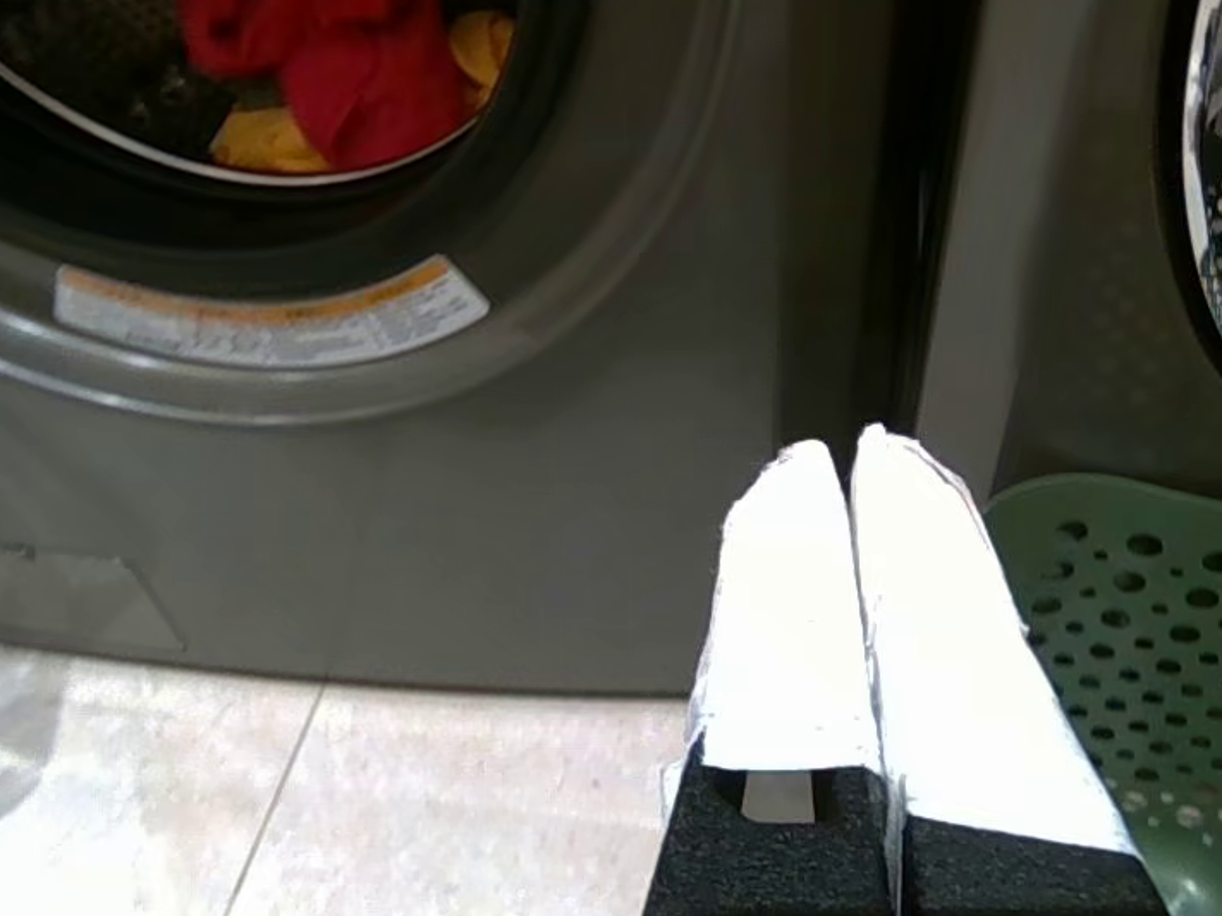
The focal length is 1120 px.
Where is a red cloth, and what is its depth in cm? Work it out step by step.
Pixel: (310, 4)
Edge pixels: (188, 54), (439, 1)
Apparent size = √((439 - 188)² + (54 - 1)²) = 257 px
Physical size ≈ 15.0 cm
Distance from the camera = focal length · physical size / apparent size = 1120 · 15.0 / 257 = 65.4 cm
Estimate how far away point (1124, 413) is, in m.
0.53
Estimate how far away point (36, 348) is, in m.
0.60
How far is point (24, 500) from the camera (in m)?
0.69
